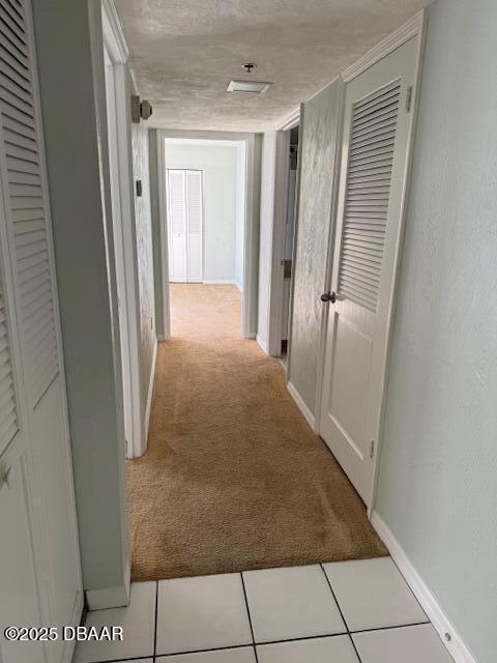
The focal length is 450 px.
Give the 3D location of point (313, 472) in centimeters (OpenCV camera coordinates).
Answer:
(36, 78, 247)

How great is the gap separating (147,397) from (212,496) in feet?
3.10

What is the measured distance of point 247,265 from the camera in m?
4.66

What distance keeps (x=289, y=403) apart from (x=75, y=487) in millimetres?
2023

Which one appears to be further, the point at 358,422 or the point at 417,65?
the point at 358,422

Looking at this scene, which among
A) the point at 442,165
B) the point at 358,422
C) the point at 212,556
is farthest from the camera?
the point at 358,422

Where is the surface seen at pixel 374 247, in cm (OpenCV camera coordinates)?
(57, -38, 204)

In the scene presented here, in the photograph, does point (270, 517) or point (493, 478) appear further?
point (270, 517)

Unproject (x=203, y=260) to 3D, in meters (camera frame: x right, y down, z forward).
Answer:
(-0.79, -1.24, 7.86)

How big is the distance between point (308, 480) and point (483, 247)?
61.2 inches

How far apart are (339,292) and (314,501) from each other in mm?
1095

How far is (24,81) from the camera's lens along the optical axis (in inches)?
41.9

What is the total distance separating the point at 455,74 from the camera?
4.69 ft

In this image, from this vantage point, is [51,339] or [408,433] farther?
[408,433]

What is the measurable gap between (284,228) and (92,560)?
10.2ft

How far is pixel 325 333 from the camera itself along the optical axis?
2672 millimetres

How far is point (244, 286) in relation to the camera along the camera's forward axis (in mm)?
4746

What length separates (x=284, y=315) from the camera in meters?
4.29

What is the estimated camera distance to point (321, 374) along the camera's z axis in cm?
276

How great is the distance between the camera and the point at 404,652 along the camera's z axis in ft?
4.87

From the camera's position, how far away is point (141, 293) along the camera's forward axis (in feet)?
9.27

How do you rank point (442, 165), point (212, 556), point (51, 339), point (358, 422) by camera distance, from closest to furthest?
point (51, 339) < point (442, 165) < point (212, 556) < point (358, 422)

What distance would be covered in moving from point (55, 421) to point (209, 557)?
0.96m
